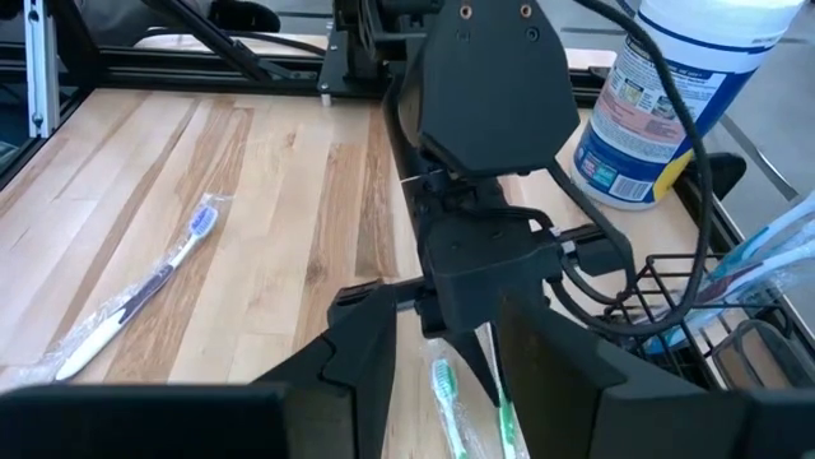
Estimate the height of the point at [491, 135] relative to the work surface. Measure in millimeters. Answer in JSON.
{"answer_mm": 222}

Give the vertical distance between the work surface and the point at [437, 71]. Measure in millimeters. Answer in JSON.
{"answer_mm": 238}

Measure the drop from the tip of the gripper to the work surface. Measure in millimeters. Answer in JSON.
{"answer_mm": 219}

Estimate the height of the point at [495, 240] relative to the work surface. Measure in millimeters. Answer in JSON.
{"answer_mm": 165}

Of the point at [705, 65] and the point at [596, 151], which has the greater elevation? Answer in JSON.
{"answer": "point at [705, 65]"}

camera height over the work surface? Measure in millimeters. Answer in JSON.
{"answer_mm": 314}

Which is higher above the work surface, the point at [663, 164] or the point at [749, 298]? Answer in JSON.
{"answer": "point at [749, 298]"}

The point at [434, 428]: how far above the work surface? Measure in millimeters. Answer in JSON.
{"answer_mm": 0}

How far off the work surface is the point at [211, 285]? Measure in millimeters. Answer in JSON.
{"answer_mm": 0}

